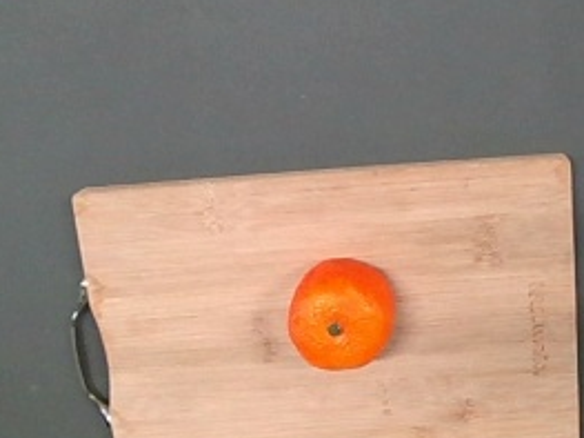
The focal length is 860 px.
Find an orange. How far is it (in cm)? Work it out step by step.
Position in the image: (345, 299)
Opposite edges: (343, 259), (343, 367)
Span in pixels = 367 - 259 = 108 px
Actual span: about 7.0 cm
Distance = focal length * actual span / span in pixels = 860 * 7.0 / 108 = 55.7 cm
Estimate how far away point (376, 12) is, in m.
0.56
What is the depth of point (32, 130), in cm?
57.4
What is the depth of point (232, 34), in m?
0.56
